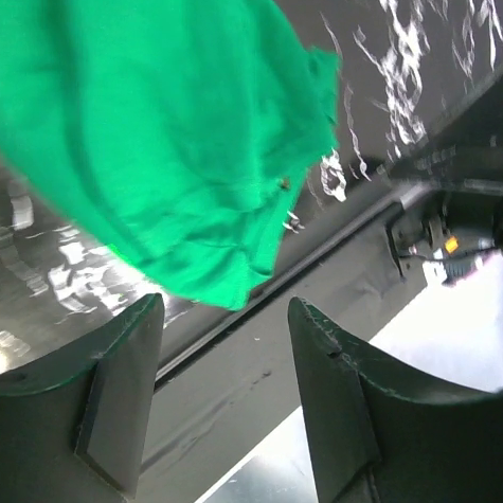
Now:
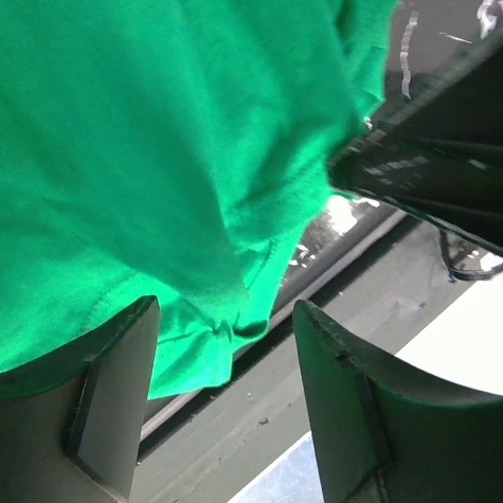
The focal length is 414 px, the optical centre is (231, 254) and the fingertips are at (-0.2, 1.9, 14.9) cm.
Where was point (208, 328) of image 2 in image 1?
[236, 245]
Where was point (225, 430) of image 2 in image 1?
[236, 373]
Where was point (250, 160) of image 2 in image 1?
[270, 129]
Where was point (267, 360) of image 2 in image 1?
[272, 310]
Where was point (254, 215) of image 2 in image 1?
[273, 161]
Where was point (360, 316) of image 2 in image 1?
[338, 291]
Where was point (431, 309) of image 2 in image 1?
[390, 302]
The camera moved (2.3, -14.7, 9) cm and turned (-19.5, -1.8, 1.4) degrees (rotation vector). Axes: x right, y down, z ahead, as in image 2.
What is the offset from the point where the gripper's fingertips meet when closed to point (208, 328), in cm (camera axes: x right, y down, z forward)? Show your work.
Same point in image 1: (236, 245)
Lens distortion: small
With the camera's turn undone = (236, 245) rotated by (19.5, 1.8, -1.4) degrees = (248, 97)
Disparity in y = 97 - 328 = -231 px
Pixels from centre = 97 - 254 = -157 px
Depth = (focal length · move down - pixels from centre · move ahead) / disparity = (414 · (-14.7) - (-157) · 9) / (-231) = (-6085.8 - (-1413)) / (-231) = -4672.8 / (-231) = 20.2 cm
Right of the camera = (x - centre x) · depth / focal length = (208 - 231) · 20.2 / 414 = -1.1 cm
Down from the camera = (y - centre y) · depth / focal length = (328 - 254) · 20.2 / 414 = 3.6 cm
Offset = (right, down, depth) - fingertips = (-1.1, 3.6, 20.2) - (-0.2, 1.9, 14.9) = (-0.9, 1.7, 5.3) cm
Between the fingers? no
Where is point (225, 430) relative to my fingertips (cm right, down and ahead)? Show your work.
Same point in image 1: (236, 373)
Lens distortion: small
With the camera's turn undone = (236, 373) rotated by (19.5, 1.8, -1.4) degrees = (250, 229)
Disparity in y = 229 - 430 = -201 px
Pixels from centre = 229 - 254 = -25 px
Depth = (focal length · move down - pixels from centre · move ahead) / disparity = (414 · (-14.7) - (-25) · 9) / (-201) = (-6085.8 - (-225)) / (-201) = -5860.8 / (-201) = 29.2 cm
Right of the camera = (x - centre x) · depth / focal length = (225 - 231) · 29.2 / 414 = -0.4 cm
Down from the camera = (y - centre y) · depth / focal length = (430 - 254) · 29.2 / 414 = 12.4 cm
Offset = (right, down, depth) - fingertips = (-0.4, 12.4, 29.2) - (-0.2, 1.9, 14.9) = (-0.2, 10.5, 14.3) cm
Between the fingers? no
